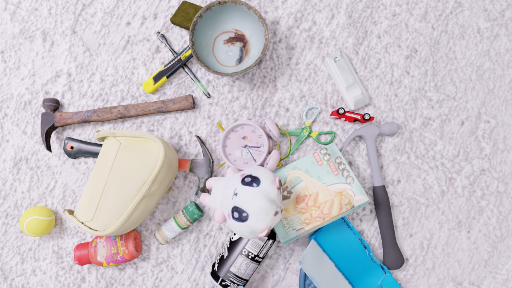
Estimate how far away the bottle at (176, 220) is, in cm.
78.3
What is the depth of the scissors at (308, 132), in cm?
80.3
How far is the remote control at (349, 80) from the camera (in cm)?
80.2
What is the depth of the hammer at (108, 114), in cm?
79.9
